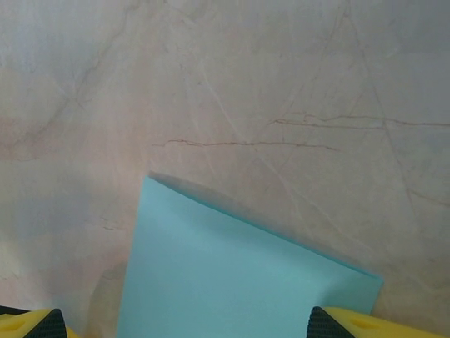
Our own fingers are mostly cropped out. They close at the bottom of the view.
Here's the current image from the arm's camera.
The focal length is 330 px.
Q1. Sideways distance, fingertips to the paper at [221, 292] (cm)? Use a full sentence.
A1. Measured left/right from the fingertips, the paper at [221, 292] sits 1.3cm right.

